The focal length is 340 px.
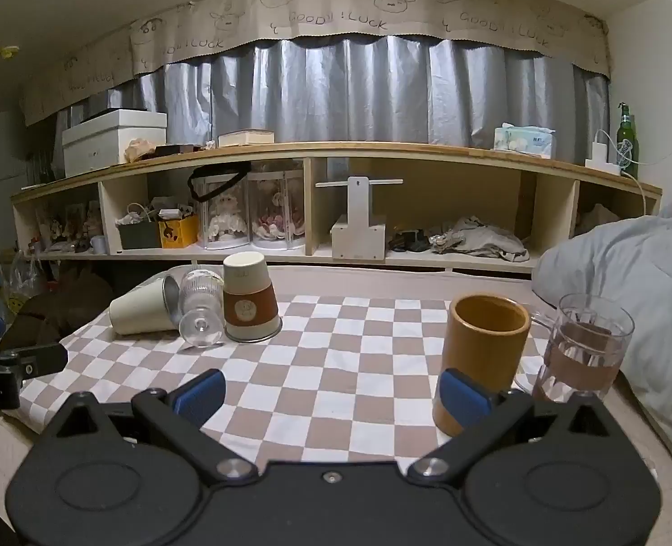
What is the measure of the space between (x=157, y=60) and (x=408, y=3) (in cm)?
94.5

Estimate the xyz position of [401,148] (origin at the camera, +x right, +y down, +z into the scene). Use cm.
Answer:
(15.2, -28.9, 73.2)

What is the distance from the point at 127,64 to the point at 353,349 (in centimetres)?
142.1

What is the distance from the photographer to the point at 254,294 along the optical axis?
1.379ft

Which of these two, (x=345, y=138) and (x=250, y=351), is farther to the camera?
(x=345, y=138)

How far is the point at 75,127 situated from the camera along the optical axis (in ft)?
2.60

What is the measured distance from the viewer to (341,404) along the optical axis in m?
0.32

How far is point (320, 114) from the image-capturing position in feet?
3.38

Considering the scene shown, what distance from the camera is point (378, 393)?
33.7 cm

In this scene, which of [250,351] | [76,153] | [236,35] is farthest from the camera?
[236,35]

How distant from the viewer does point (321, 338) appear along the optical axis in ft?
1.44

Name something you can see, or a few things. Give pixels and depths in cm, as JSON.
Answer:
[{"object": "shelf", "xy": [328, 149], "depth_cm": 75.8}, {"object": "silver curtain", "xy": [364, 92], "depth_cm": 98.3}]

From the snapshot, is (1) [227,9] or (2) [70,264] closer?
(1) [227,9]

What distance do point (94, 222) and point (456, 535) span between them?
4.618 feet

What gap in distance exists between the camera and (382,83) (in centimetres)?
96.1

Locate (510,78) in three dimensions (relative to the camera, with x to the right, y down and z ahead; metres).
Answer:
(0.591, -0.670, 0.890)

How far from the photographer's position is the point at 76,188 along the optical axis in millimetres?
1152

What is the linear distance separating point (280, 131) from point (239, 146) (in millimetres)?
301
